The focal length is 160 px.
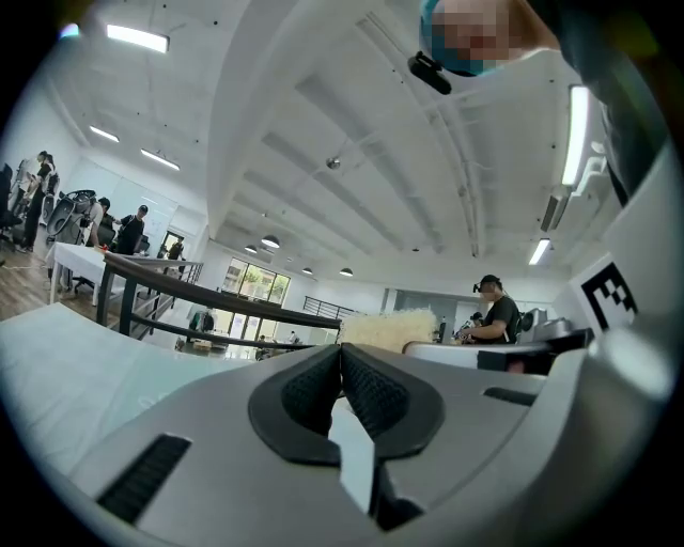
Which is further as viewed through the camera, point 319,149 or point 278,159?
point 278,159

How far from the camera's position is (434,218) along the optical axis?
11.921 feet

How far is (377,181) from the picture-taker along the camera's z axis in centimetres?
312.7

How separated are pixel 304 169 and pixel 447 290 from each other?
5363mm

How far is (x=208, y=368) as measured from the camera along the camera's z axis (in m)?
0.454

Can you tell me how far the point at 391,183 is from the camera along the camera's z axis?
2821 mm

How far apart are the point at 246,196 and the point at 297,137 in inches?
114.65

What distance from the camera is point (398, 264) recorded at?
5.883 m

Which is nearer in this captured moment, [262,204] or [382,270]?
[262,204]

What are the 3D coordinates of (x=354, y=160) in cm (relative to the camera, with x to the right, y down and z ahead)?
(26.8, -201.1, 267.6)

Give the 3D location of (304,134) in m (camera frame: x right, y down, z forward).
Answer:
(-0.635, -2.389, 2.338)

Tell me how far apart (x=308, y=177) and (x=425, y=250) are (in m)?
4.594

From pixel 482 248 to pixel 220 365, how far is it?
5787 mm

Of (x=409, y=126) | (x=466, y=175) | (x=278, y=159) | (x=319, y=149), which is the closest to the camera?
(x=409, y=126)

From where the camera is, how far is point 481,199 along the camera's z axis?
7.526ft

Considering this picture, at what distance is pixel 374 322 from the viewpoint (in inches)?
5.69

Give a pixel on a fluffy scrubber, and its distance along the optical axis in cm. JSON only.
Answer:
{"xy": [387, 327], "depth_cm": 13.9}

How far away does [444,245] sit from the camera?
4697 mm
